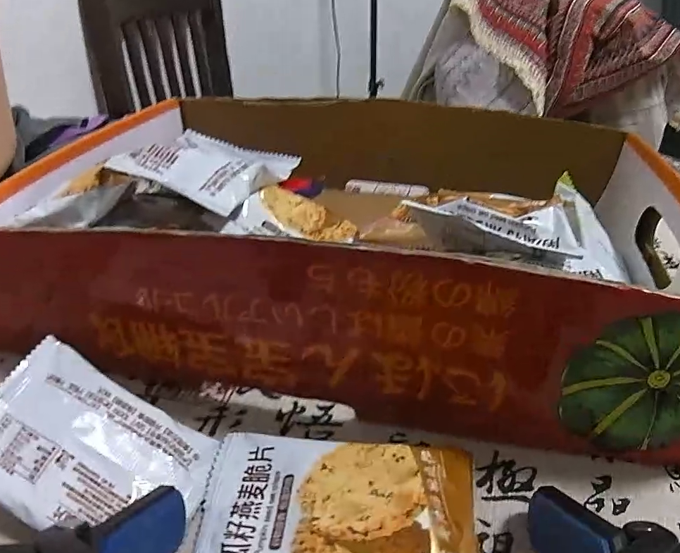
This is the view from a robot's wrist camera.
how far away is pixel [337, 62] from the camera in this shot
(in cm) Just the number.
172.6
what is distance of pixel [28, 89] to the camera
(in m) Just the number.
0.661
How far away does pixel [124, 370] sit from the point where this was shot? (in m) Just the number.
0.198
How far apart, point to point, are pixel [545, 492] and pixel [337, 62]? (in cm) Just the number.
180.2
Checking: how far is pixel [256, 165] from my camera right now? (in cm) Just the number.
24.2
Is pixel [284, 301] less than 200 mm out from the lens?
Yes.
